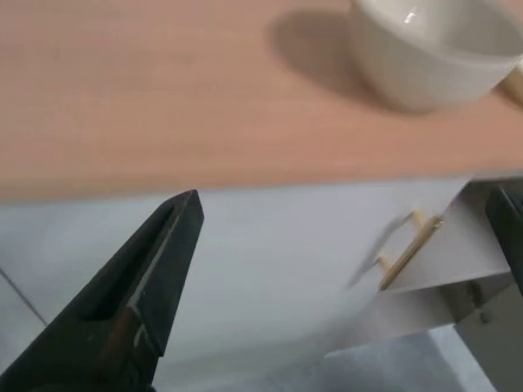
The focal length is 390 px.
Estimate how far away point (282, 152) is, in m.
0.267
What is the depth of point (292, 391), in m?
0.915
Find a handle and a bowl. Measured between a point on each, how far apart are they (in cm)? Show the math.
Handle: at (428, 225), depth ~ 38.0 cm
Bowl: at (431, 70), depth ~ 26.8 cm
Gap across the image ~ 11.4 cm
Depth gap = 38.0 - 26.8 = 11.2 cm
Straight-line distance = sqrt(gap across the image**2 + depth gap**2) = sqrt(11.4**2 + 11.2**2) = 16.0 cm
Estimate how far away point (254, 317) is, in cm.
51.2
